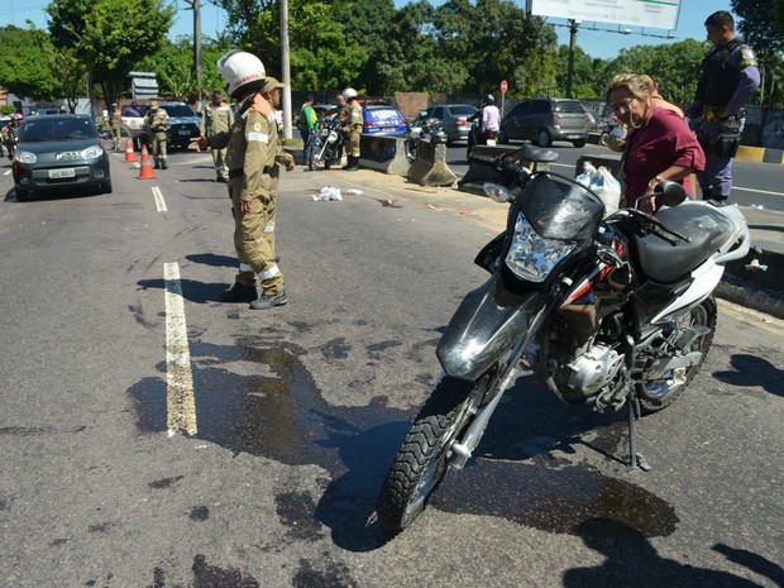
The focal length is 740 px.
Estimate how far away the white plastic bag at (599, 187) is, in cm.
382.2
